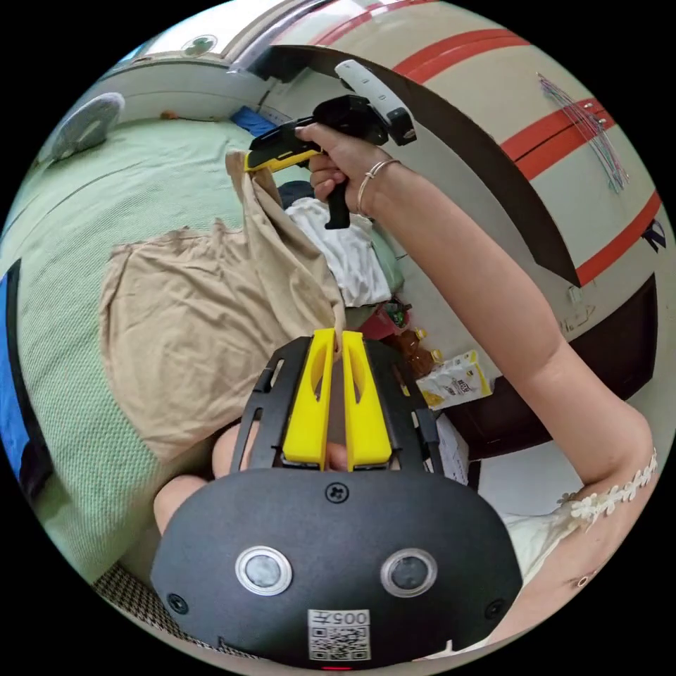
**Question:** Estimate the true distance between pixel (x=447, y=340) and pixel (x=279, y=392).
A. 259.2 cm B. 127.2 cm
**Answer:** B. 127.2 cm

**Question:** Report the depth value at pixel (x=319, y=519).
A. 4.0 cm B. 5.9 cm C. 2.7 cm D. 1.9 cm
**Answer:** A. 4.0 cm

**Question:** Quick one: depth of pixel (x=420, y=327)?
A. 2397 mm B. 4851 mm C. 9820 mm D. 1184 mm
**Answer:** D. 1184 mm

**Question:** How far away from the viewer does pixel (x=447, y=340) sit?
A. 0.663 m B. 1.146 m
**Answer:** B. 1.146 m

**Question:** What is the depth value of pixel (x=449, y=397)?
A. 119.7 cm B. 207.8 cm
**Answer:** A. 119.7 cm

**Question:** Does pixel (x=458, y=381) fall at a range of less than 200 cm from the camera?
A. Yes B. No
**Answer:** A. Yes

